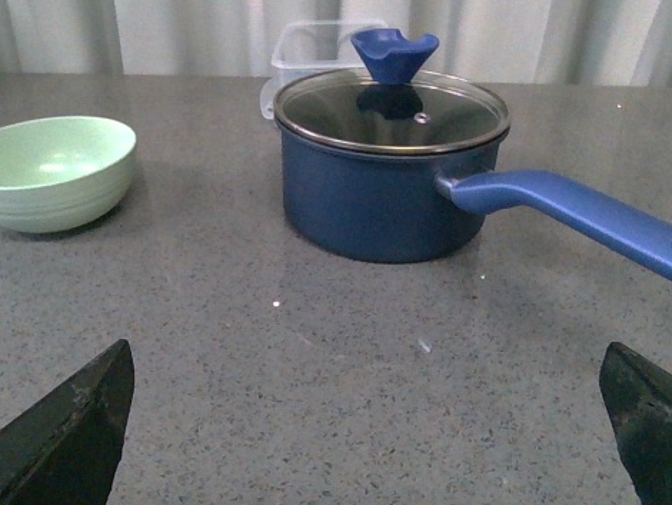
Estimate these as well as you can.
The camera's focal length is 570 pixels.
Prompt: Say the depth of the surface at (541, 200). (Unit: inches)
Response: 11.6 in

Prompt: Depth estimate for the surface at (393, 286), please. (Unit: inches)
Response: 14.7 in

Prompt: For this photo, is the surface at (478, 186) or the surface at (548, 282) closer to the camera?
Response: the surface at (478, 186)

Prompt: What distance is the surface at (83, 35) from the camera at? (Unit: inches)
Response: 29.6 in

Prompt: So how far away from us is the surface at (651, 498) in this picture? (Unit: inches)
Response: 3.6 in

Prompt: Looking at this photo, what's the depth of the surface at (219, 133)? (Unit: inches)
Response: 23.2 in

